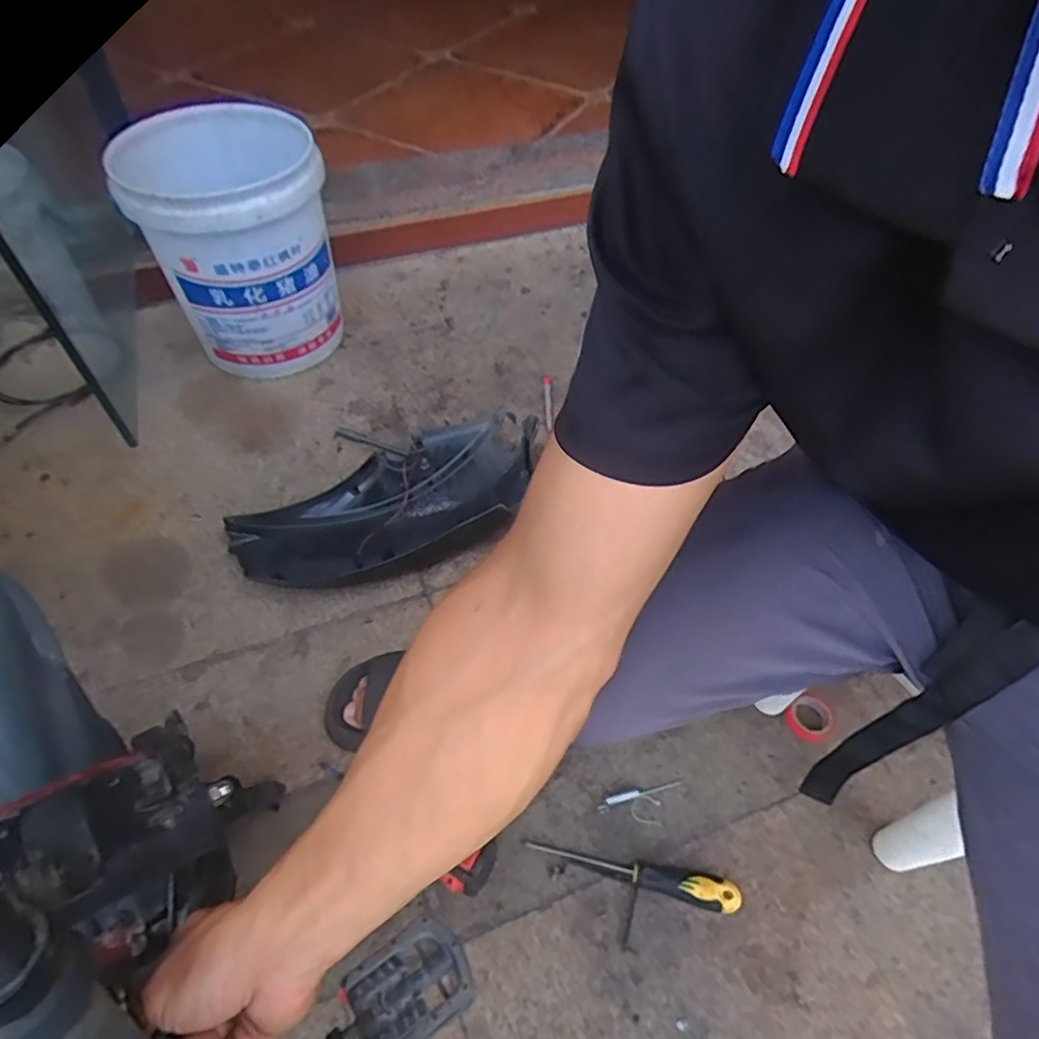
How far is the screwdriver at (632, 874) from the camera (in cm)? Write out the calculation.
Opposite edges: (524, 841), (741, 905)
Actual size across the line of sight: about 23.8 cm
Size in the image = sqrt((741 - 524)^2 + (905 - 841)^2) = 226 px
Focal length: about 640 px
Distance from the camera = focal length * actual size / size in the image = 640 * 23.8 / 226 = 67.4 cm
